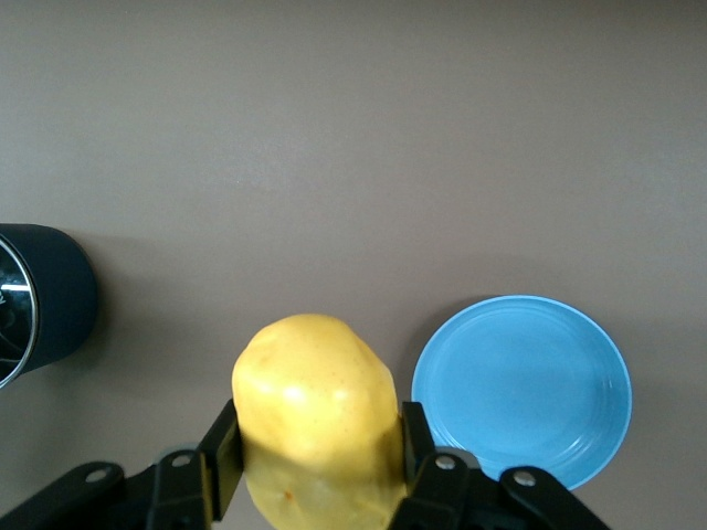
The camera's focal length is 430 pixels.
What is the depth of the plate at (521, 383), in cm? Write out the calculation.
True size ~ 19.4 cm
Edges: (434, 334), (620, 445)
Size in the image = sqrt((620 - 434)**2 + (445 - 334)**2) = 217 px
Distance from the camera = focal length * true size / size in the image = 430 * 19.4 / 217 = 38.4 cm
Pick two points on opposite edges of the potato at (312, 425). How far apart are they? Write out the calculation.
True size ~ 5.0 cm
Edges: (242, 435), (397, 414)
Size in the image = sqrt((397 - 242)**2 + (435 - 414)**2) = 156 px
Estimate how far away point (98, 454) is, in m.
0.493
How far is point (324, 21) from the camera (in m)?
0.415
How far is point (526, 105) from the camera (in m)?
0.396
